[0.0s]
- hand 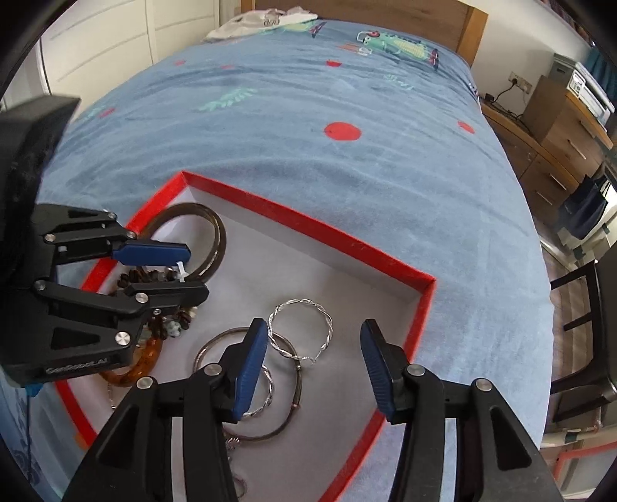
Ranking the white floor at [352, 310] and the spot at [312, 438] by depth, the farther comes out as the white floor at [352, 310].
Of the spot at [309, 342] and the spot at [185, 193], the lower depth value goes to the spot at [309, 342].
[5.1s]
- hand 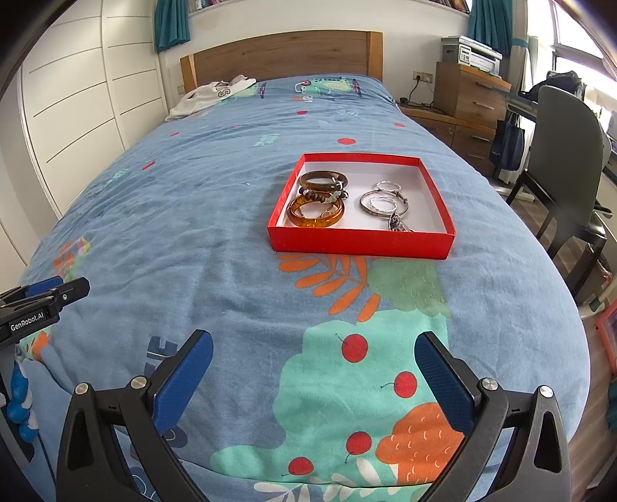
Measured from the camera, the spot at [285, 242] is 257 mm away.
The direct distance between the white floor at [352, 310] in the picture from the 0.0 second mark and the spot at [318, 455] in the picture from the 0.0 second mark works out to 92 mm.
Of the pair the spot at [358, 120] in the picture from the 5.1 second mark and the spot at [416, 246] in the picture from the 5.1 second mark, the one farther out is the spot at [358, 120] in the picture from the 5.1 second mark.
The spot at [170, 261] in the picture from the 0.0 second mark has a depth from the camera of 146 mm.
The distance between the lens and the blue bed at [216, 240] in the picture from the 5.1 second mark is 277 mm.
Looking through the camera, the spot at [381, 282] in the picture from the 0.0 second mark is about 141 mm away.
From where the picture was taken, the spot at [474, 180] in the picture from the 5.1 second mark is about 386 mm away.
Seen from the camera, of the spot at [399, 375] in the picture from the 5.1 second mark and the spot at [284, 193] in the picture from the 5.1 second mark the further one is the spot at [284, 193] in the picture from the 5.1 second mark.
